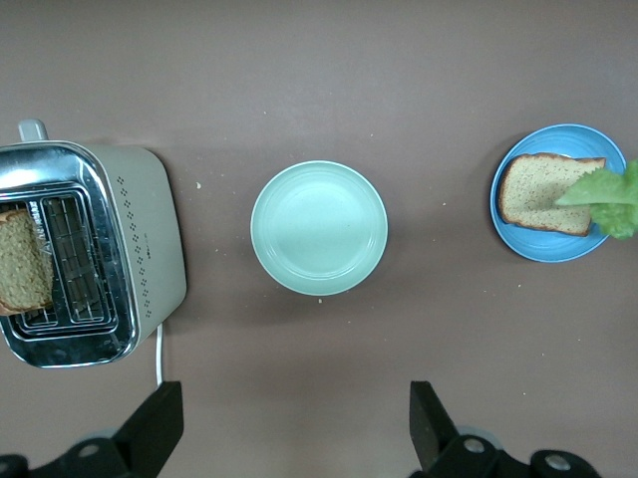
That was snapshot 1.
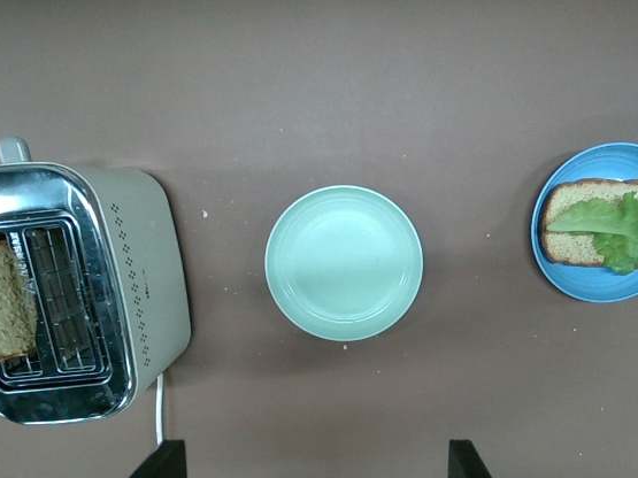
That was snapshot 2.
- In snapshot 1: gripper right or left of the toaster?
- Right
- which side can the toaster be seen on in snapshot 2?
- Left
